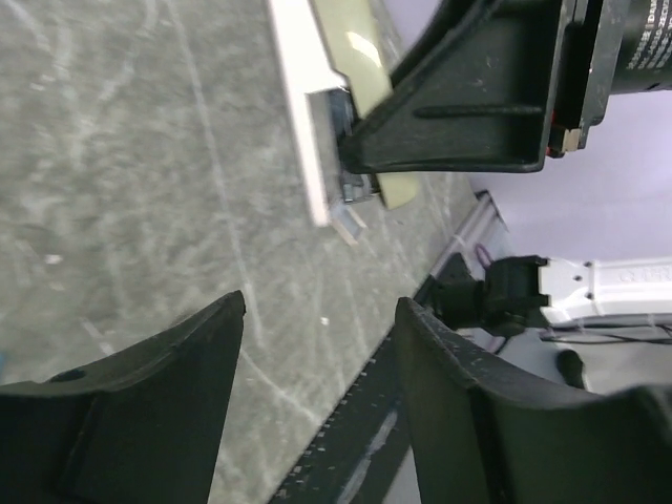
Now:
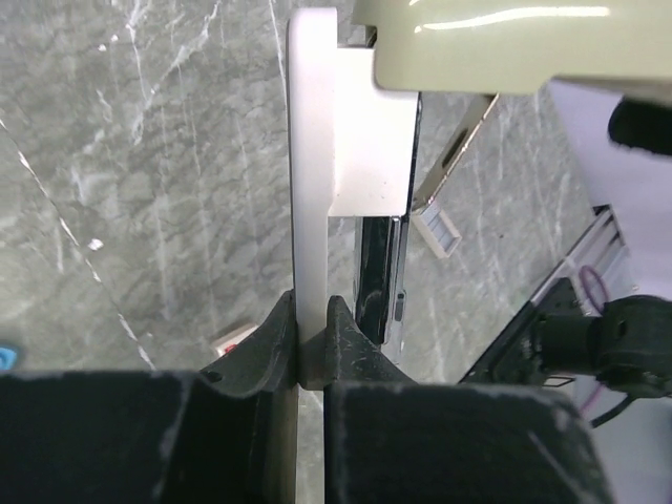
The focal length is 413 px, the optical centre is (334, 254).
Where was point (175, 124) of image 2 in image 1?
[111, 149]
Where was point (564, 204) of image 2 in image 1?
[450, 192]
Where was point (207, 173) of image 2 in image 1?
[144, 190]
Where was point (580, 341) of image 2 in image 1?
[469, 301]
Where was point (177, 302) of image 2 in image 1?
[132, 302]
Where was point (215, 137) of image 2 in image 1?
[147, 158]
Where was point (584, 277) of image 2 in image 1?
[474, 251]
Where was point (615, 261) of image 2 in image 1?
[497, 235]
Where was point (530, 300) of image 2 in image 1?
[431, 274]
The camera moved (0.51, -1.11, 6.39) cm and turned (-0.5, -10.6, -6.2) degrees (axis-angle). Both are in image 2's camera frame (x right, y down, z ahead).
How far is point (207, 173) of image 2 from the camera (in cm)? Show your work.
Same point in image 1: (144, 190)
Lens distortion: small
With the camera's turn undone = (144, 190) rotated by (0.5, 10.6, 6.2) degrees = (237, 175)
Parallax in x = 237 − 207 = 30 px
Pixels from centre = 237 − 334 = -97 px
Depth = (focal length × move right − pixels from centre × move ahead) / parallax = (413 × 0.51 − (-97) × 6.39) / 30 = (210.63 − (-619.83)) / 30 = 830.46 / 30 = 27.7 cm
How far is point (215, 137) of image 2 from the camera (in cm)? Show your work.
Same point in image 1: (147, 158)
Lens distortion: small
With the camera's turn undone = (147, 158) rotated by (0.5, 10.6, 6.2) degrees = (243, 146)
Parallax in x = 243 − 215 = 28 px
Pixels from centre = 243 − 334 = -91 px
Depth = (focal length × move right − pixels from centre × move ahead) / parallax = (413 × 0.51 − (-91) × 6.39) / 28 = (210.63 − (-581.49)) / 28 = 792.12 / 28 = 28.3 cm
